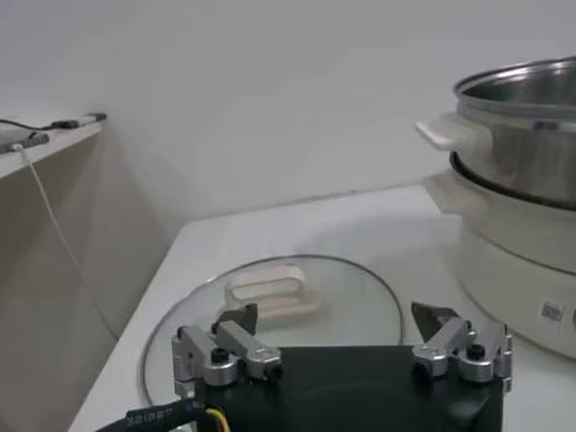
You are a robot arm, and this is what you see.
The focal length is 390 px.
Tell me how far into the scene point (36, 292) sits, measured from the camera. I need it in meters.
Approx. 0.835 m
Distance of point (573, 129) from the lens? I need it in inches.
Approx. 9.4 in
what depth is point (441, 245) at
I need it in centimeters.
Approx. 51.4 cm
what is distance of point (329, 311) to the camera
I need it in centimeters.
Approx. 43.3 cm
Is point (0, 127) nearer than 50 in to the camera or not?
Yep
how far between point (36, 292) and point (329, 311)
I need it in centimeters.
Approx. 69.8 cm
